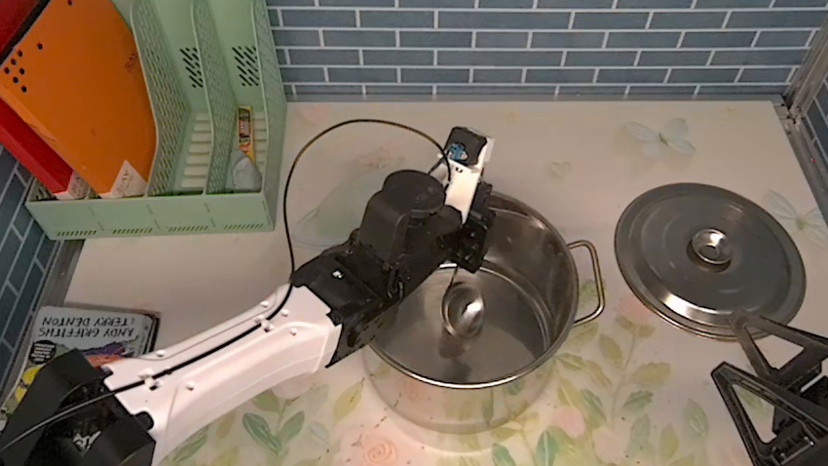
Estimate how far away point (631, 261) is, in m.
1.033
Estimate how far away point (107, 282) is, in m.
1.027
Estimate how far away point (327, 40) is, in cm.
117.1
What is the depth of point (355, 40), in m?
1.168
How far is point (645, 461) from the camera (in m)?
0.857
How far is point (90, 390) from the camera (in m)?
0.459
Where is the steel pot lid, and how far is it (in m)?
(709, 261), 1.008 m
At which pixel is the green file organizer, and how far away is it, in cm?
(211, 58), 111.4 cm
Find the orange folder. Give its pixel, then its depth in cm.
(78, 73), 102.6 cm
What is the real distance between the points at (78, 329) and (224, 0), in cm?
48.8
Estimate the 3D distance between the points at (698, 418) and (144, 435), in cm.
69.3
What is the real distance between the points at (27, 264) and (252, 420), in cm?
41.0
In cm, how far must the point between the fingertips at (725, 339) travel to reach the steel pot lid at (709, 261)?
48.3
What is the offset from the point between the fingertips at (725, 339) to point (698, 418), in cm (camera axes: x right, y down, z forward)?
10.4, 18.1, 33.3
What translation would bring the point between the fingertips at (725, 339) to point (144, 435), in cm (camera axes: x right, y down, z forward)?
-40.3, 3.0, -11.4
